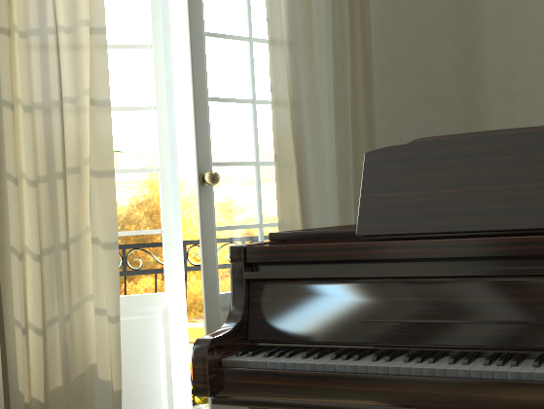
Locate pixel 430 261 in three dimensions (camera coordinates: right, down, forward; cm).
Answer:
(43, 15, 237)

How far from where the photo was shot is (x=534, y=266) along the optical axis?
7.39 feet

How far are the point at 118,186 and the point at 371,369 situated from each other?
208 centimetres

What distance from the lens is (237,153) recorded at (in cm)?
397

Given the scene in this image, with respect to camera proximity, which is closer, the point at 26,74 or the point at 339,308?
the point at 339,308

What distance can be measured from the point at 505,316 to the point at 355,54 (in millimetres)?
1875

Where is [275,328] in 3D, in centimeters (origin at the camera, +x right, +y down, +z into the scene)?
(1, 36, 251)

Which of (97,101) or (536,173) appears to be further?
(97,101)

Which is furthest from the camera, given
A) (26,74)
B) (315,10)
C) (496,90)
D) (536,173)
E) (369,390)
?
(496,90)

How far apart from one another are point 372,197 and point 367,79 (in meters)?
1.41

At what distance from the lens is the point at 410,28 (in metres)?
4.14

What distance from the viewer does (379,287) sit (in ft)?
7.87

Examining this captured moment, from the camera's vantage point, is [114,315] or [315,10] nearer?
[114,315]

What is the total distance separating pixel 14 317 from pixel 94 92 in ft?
3.16

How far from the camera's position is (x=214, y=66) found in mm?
3896

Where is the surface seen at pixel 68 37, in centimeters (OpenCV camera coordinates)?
(-82, -67, 344)

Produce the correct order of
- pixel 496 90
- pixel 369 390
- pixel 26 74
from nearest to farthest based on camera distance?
pixel 369 390
pixel 26 74
pixel 496 90

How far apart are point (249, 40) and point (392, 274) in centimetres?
199

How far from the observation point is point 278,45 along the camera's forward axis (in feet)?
12.2

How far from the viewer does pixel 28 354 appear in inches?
131

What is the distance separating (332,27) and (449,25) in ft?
2.21

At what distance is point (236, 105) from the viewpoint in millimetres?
3979

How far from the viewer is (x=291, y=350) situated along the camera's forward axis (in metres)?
2.46
